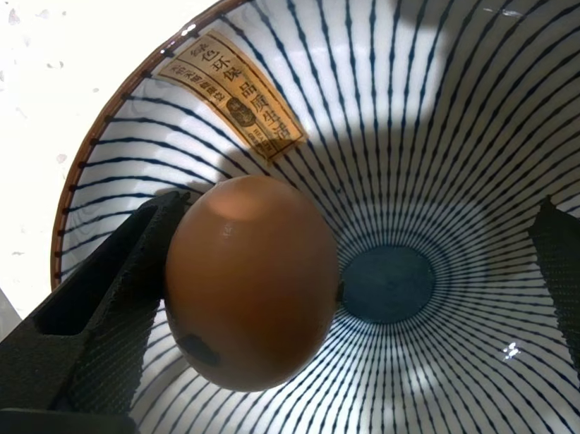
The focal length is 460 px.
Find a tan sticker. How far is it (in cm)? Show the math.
Location: (212, 69)
Opposite edges: (184, 51), (300, 142)
Span in pixels = √((300 - 184)² + (142 - 51)²) = 147 px
Physical span ≈ 3.6 cm
Distance from the camera = focal length × physical span / span in pixels = 460 × 3.6 / 147 = 11.3 cm
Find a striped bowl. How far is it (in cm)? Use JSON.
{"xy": [488, 95], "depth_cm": 11.9}
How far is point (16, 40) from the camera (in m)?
0.111
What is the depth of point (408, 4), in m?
0.107
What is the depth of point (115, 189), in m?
0.126
